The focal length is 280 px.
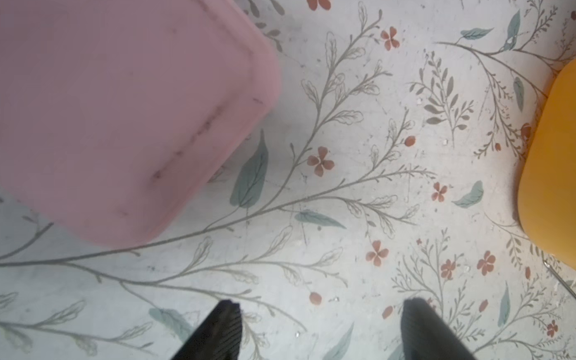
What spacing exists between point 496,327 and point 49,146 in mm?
271

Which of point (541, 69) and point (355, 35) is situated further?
point (541, 69)

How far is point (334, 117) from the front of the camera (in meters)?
0.142

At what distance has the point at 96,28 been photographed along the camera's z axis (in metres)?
0.087

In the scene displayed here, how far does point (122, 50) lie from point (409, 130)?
0.458 feet

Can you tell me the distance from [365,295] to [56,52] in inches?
6.56

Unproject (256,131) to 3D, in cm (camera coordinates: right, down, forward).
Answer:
(-1.4, -2.2, 13.3)

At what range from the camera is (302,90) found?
0.136 meters

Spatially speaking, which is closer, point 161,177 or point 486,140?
point 161,177

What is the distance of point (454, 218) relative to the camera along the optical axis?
0.569 feet

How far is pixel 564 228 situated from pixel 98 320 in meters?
0.245

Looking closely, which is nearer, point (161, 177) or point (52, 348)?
point (161, 177)

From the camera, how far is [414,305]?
0.287 ft

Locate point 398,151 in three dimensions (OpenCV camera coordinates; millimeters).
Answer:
(65, -16, 156)

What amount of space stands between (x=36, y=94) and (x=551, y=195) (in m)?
0.248

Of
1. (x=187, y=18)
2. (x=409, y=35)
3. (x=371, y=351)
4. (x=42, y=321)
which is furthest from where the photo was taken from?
(x=371, y=351)

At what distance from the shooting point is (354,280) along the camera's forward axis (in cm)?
15.9

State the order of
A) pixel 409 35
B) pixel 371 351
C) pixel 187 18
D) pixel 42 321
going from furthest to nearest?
pixel 371 351, pixel 409 35, pixel 42 321, pixel 187 18

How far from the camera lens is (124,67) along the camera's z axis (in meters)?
0.090

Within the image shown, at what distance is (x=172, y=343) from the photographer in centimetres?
13.7

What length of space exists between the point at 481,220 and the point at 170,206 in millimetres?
191

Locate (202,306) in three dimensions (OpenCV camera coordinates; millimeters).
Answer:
(-38, 54, 138)

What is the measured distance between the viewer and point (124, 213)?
0.319ft
